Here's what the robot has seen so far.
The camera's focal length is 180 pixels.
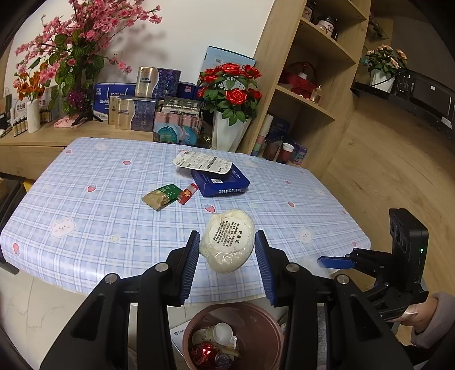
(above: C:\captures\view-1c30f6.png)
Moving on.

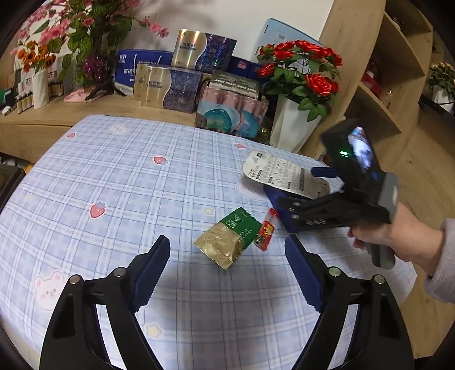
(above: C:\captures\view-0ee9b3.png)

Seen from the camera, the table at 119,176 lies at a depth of 26.1 cm.
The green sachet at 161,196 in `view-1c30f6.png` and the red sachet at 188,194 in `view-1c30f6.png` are 7.4 cm apart.
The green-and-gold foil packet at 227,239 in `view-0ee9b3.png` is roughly 5.4 cm across.
